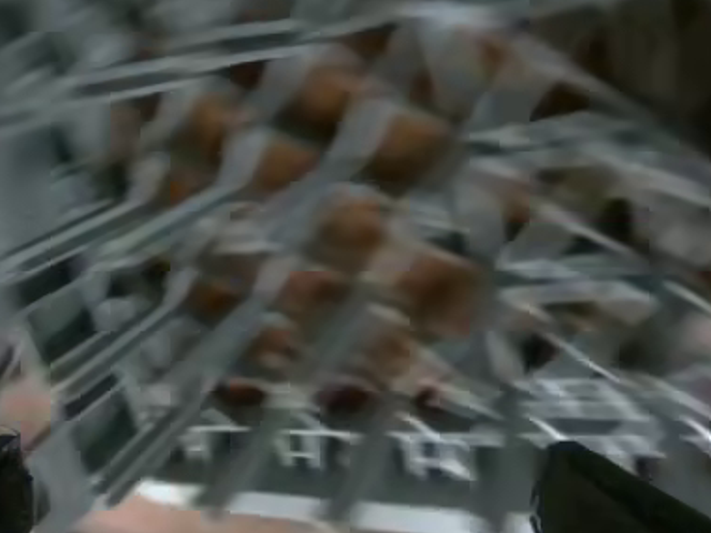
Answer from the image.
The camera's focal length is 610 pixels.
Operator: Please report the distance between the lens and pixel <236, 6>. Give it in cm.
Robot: Estimated at 22.8 cm.
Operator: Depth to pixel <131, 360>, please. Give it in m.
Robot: Around 0.304 m.
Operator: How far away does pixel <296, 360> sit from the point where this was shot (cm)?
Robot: Somewhere near 29.5 cm.
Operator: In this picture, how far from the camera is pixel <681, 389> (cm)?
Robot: 23.5 cm from the camera.
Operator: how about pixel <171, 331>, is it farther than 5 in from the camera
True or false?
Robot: True.
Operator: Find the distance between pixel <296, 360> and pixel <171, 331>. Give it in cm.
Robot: Roughly 7.0 cm.
